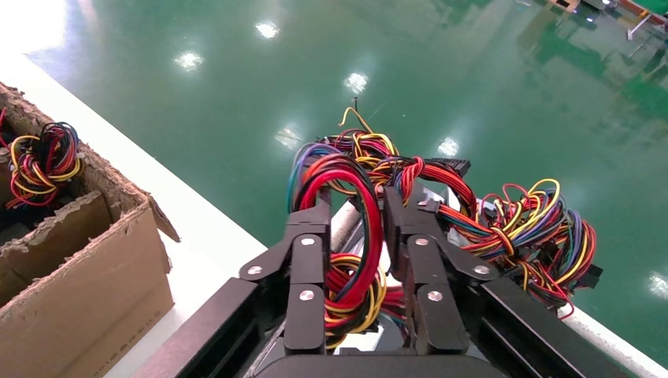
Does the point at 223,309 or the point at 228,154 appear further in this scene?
the point at 228,154

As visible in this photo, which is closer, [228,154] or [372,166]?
[372,166]

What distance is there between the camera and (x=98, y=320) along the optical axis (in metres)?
0.339

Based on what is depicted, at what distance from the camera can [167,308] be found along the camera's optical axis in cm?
49.7

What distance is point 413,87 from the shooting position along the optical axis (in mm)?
2085

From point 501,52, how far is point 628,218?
144.1 cm

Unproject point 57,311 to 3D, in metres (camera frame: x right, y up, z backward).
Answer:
(-0.230, -0.099, -0.281)

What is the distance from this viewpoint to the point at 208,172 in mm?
1427

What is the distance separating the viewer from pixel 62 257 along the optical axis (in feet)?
1.053

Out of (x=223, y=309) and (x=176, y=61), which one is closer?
(x=223, y=309)

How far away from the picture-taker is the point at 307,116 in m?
1.736

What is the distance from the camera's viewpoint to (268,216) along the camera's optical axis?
4.514 feet

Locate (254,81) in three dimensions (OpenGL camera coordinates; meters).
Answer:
(-0.430, 0.580, -1.791)

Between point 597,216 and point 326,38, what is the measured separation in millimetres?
1865

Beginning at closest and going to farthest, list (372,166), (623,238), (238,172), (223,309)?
(223,309)
(372,166)
(238,172)
(623,238)

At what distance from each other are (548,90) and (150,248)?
281.1cm

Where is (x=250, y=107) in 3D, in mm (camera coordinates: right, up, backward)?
(-422, 417, -1681)

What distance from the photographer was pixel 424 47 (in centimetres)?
236.7

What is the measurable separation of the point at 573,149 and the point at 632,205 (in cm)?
44.9

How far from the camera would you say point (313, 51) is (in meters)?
2.046

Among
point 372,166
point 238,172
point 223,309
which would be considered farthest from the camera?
point 238,172

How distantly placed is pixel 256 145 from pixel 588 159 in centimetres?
199.0

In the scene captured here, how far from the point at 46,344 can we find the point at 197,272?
26.5 cm
